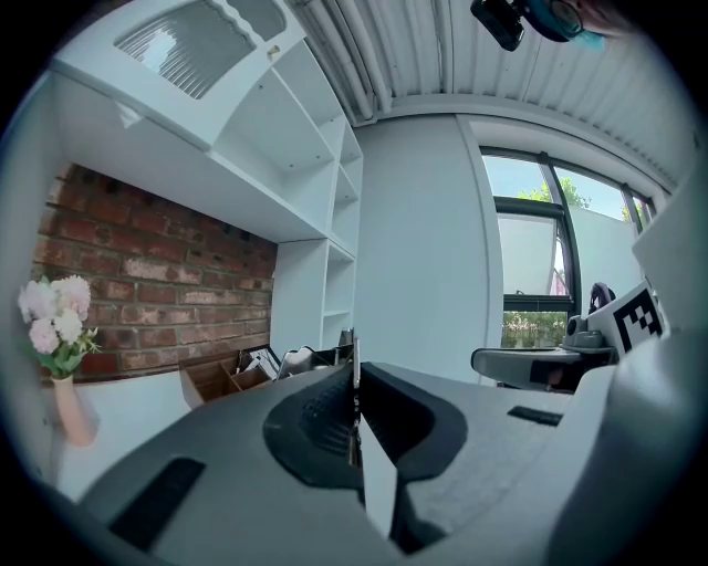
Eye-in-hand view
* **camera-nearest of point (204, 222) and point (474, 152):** point (204, 222)
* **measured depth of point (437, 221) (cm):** 100
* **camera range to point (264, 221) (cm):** 43
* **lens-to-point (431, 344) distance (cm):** 92
